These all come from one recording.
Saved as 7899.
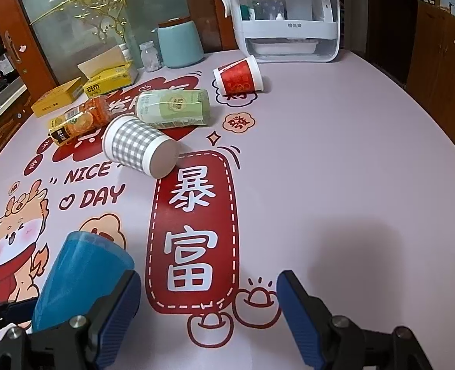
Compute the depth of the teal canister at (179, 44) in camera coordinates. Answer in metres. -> I'd estimate 0.533m.
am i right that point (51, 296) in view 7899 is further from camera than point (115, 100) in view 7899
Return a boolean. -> False
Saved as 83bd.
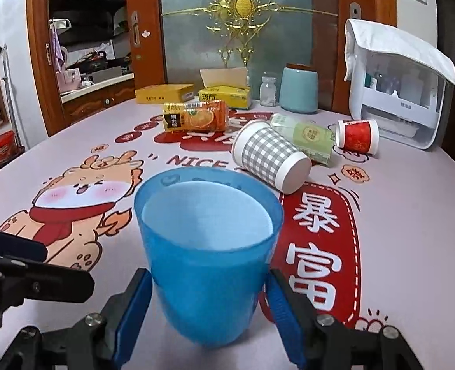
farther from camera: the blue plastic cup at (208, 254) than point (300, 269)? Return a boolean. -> False
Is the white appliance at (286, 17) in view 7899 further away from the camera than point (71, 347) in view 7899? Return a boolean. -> True
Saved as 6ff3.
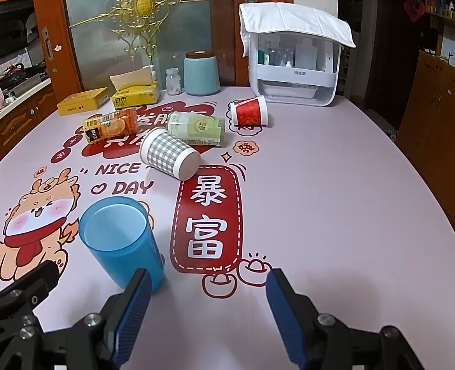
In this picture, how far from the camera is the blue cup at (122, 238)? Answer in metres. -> It's about 0.186m away.
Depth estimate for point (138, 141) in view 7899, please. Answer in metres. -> Around 0.267m.
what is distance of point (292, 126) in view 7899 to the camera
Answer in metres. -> It's 0.346m away.
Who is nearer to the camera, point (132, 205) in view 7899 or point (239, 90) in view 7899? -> Point (132, 205) in view 7899 sits closer.
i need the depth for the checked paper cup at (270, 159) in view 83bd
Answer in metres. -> The depth is 0.276m.
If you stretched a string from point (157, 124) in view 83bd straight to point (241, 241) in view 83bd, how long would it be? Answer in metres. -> The distance is about 0.496m.
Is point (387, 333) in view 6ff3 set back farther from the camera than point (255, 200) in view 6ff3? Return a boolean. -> False
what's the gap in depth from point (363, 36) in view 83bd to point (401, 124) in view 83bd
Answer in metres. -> 0.082m farther.
